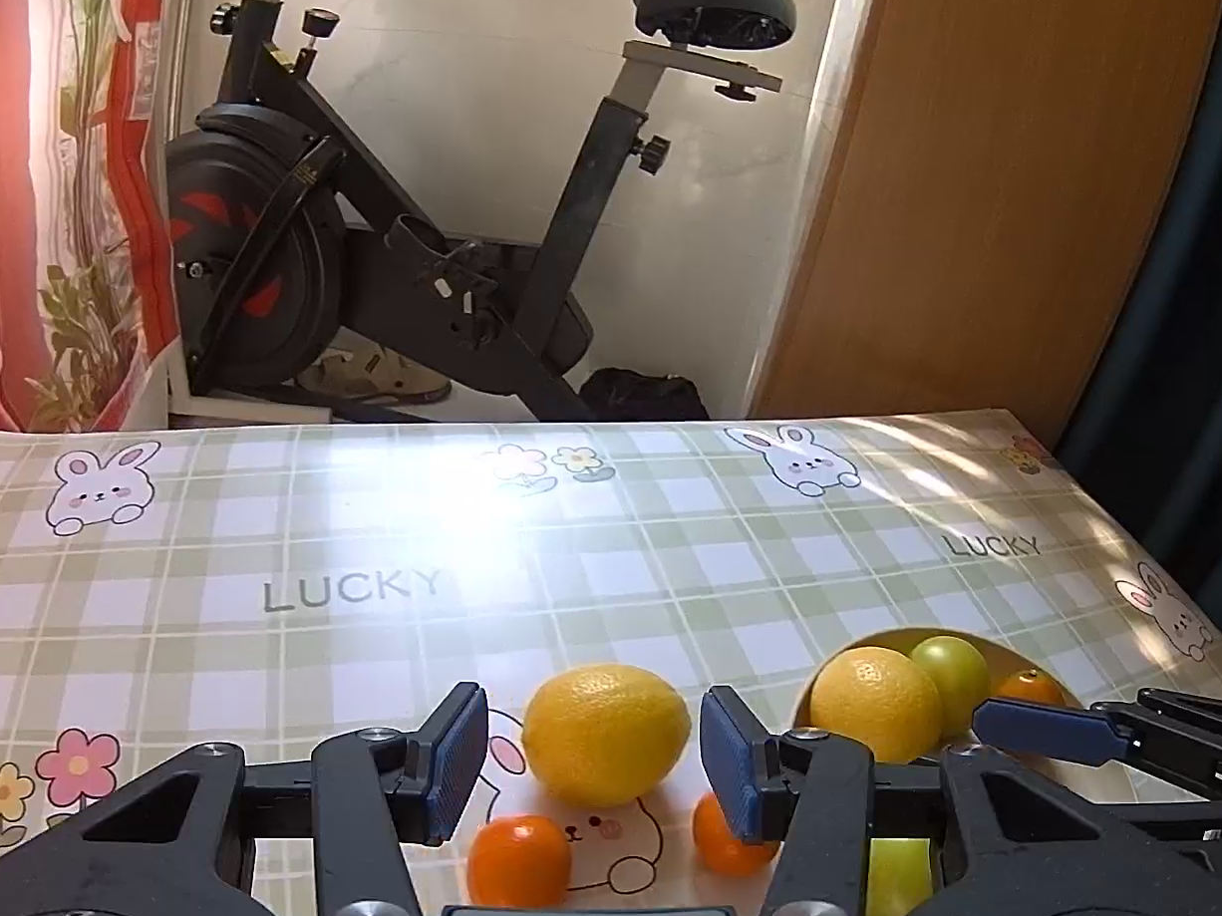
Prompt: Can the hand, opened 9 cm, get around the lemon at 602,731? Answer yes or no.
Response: yes

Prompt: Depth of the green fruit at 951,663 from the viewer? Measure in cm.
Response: 30.2 cm

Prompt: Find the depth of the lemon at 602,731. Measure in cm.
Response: 25.2 cm

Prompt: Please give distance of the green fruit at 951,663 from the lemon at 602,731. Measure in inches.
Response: 6.5 in

